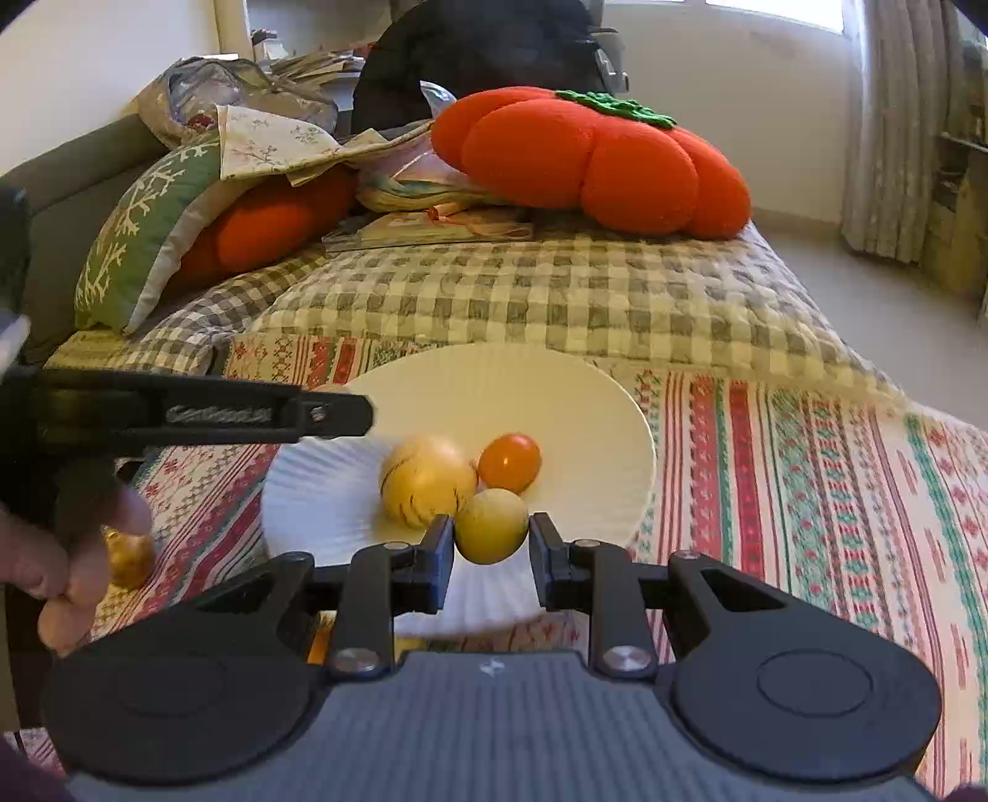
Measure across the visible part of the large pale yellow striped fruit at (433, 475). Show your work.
True size: about 5.1 cm
Opposite edges: (381, 498), (469, 461)
Apparent size = sqrt((469 - 381)^2 + (498 - 461)^2) = 95 px
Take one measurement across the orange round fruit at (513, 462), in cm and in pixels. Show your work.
True size: about 3.2 cm
Opposite edges: (482, 455), (540, 468)
Apparent size = sqrt((540 - 482)^2 + (468 - 455)^2) = 59 px
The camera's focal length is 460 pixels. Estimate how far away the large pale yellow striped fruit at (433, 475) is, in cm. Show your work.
Depth = focal length * true size / apparent size = 460 * 5.1 / 95 = 24.7 cm
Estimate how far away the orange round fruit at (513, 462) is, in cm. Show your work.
Depth = focal length * true size / apparent size = 460 * 3.2 / 59 = 24.9 cm
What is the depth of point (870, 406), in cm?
26.2
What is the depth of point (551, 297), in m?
0.342
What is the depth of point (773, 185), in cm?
160.4
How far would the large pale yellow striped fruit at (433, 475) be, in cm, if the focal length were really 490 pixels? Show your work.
Depth = focal length * true size / apparent size = 490 * 5.1 / 95 = 26.3 cm
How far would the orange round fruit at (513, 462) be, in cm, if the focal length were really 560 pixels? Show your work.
Depth = focal length * true size / apparent size = 560 * 3.2 / 59 = 30.4 cm
